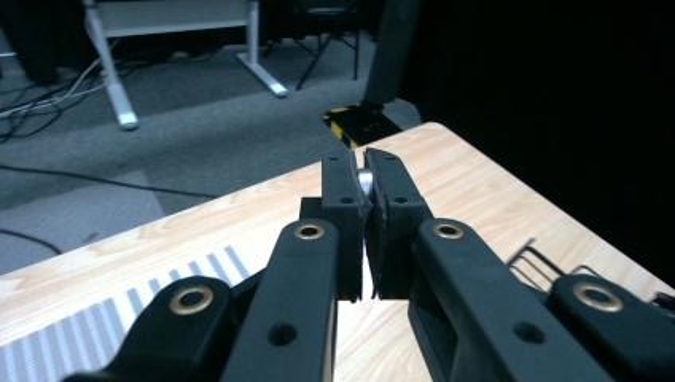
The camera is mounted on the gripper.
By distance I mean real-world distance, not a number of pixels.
Q: The spot at column 438, row 109 to the spot at column 314, row 292, how far? Roughly is fine.
A: 62 inches.
Q: Next: the spot at column 438, row 109 or the spot at column 80, row 58, which is closer to the camera?
A: The spot at column 438, row 109.
Q: the spot at column 569, row 139 further from lens than the spot at column 185, row 54
Return a boolean.
A: False
